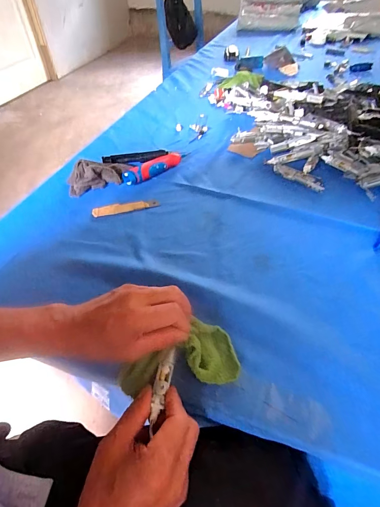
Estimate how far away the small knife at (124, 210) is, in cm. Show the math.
Opposite edges: (91, 213), (157, 202)
True size parallel to the image plane ≈ 12.2 cm
Size in pixels = √((157 − 91)² + (213 − 202)²) = 67 px
Focal length ≈ 310 px
Depth = focal length × true size ÷ size in pixels = 310 × 12.2 ÷ 67 = 56.4 cm
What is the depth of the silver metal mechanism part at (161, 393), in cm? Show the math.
Opposite edges: (171, 347), (150, 438)
True size parallel to the image plane ≈ 9.9 cm
Size in pixels = √((171 − 150)² + (438 − 347)²) = 93 px
Depth = focal length × true size ÷ size in pixels = 310 × 9.9 ÷ 93 = 33.0 cm
